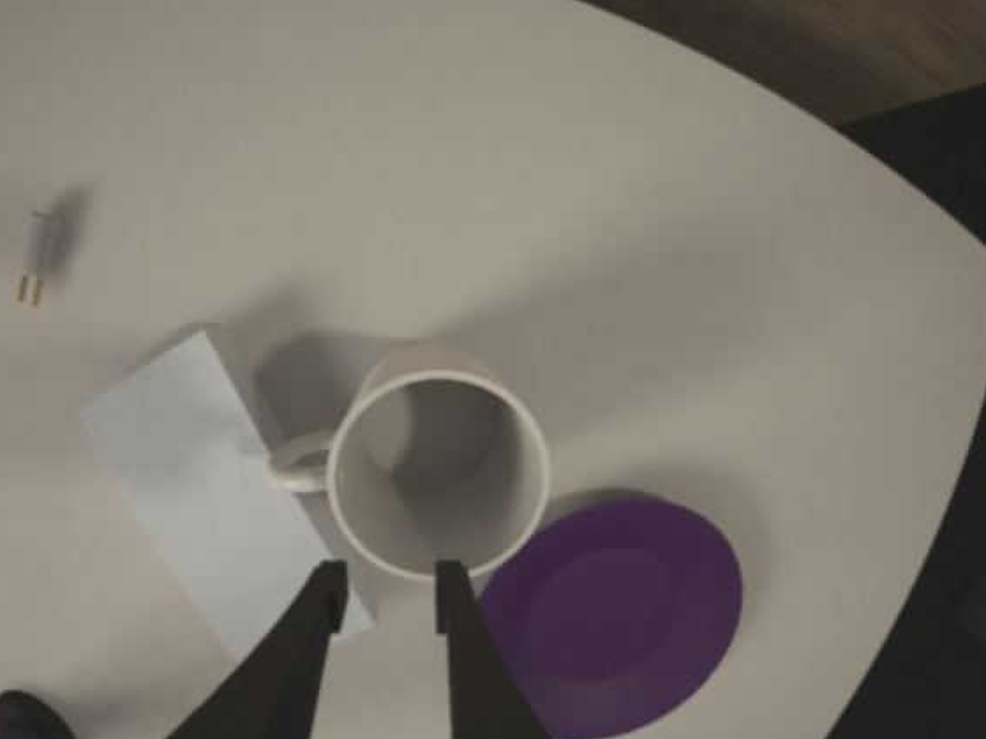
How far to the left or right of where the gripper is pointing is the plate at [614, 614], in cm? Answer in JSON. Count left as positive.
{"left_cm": -13.2}
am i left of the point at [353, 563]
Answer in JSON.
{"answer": false}
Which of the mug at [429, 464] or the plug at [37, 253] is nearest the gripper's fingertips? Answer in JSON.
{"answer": "mug"}
